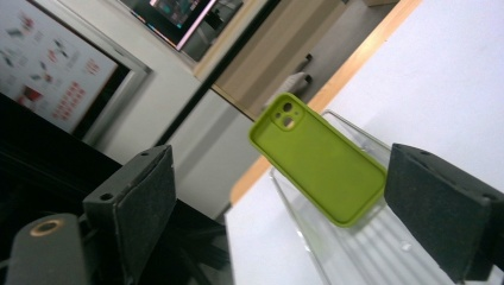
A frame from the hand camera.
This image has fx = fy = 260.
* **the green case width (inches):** 2.9
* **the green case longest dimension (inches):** 6.0
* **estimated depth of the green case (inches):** 10.8
